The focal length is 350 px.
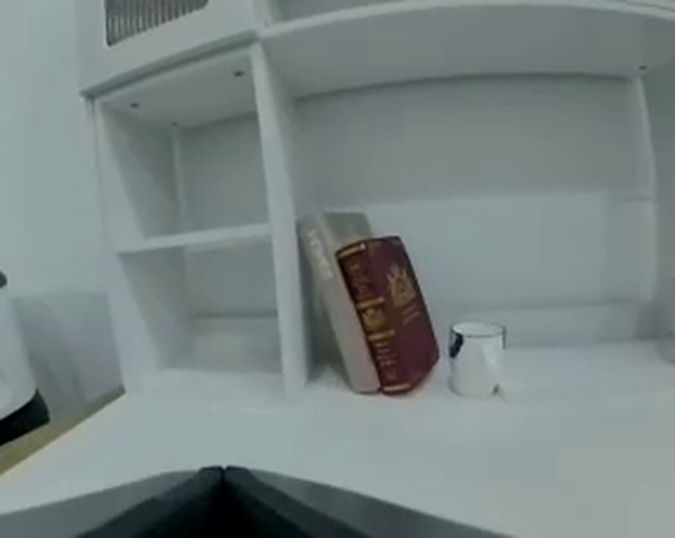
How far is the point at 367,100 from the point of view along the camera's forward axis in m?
0.69

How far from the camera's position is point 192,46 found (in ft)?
1.41

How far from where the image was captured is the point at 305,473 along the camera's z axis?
13.93 inches

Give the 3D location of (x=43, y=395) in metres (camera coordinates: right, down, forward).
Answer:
(-0.960, 0.433, 0.877)

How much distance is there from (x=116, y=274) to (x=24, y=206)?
0.68 meters

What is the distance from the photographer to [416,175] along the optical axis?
696 millimetres

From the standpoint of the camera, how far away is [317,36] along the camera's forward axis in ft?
1.52

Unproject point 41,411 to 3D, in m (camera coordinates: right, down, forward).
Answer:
(-0.763, 0.388, 0.681)

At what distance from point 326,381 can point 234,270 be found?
31.0 centimetres

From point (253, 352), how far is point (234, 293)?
0.14m

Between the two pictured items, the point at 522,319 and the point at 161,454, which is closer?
the point at 161,454

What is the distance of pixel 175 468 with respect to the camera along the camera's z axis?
1.119 feet

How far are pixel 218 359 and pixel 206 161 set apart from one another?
426 mm

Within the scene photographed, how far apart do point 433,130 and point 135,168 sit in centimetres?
56.0

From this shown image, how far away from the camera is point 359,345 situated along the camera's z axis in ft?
1.78

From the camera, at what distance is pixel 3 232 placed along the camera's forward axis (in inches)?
32.44

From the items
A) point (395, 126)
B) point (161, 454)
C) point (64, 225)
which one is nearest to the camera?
point (161, 454)

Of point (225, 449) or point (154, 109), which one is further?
point (154, 109)

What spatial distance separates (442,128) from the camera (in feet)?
2.24

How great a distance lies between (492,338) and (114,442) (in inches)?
20.91

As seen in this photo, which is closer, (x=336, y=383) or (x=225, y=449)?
(x=225, y=449)

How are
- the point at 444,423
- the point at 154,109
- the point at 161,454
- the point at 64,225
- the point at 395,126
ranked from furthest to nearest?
the point at 64,225
the point at 395,126
the point at 154,109
the point at 444,423
the point at 161,454

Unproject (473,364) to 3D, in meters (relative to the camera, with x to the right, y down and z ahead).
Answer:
(0.194, 0.130, 0.505)
